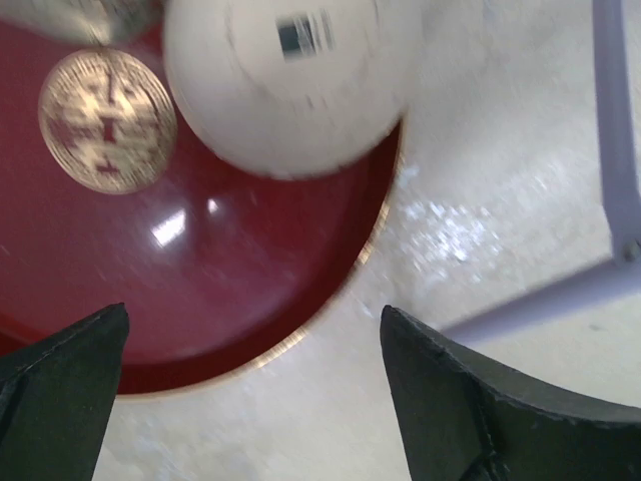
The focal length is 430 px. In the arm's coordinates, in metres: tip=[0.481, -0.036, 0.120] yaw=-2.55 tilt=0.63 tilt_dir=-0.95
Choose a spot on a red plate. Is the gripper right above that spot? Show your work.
Red plate: at (32, 250)
Spot straight below the gripper: (265, 249)
Offset right in the picture ~ -0.133 m
Offset up in the picture ~ 0.000 m
Picture right, in the arm's axes = (cos(yaw), sin(yaw)) = (cos(-2.55), sin(-2.55)) = (-0.830, -0.558)
Picture up, in the arm's axes = (-sin(yaw), cos(yaw)) = (0.558, -0.830)
Move = offset right * picture right + offset up * picture up = -0.133 * (-0.830, -0.558) + 0.000 * (0.558, -0.830) = (0.110, 0.074) m
Target = tip + move = (0.481, -0.036) + (0.110, 0.074) = (0.591, 0.038) m
Distance to move = sqrt(0.110**2 + 0.074**2) = 0.133 m
Lined up (within 0.02 m)? 0.133 >= 0.02, so no
